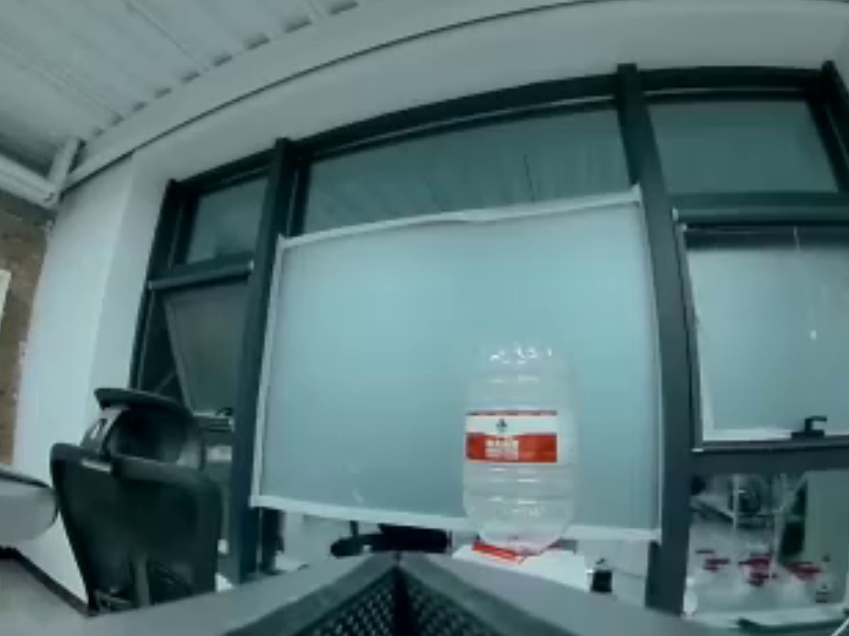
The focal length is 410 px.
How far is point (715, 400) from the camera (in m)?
1.135
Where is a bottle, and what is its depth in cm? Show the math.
Pixel: (522, 444)
Endpoints: (467, 450), (574, 450)
Size in the image = 574 − 467 = 107 px
Real size ≈ 20.9 cm
Distance = focal length × real size / size in the image = 410 × 20.9 / 107 = 80.1 cm
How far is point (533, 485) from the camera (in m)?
0.737
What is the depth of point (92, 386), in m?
1.792
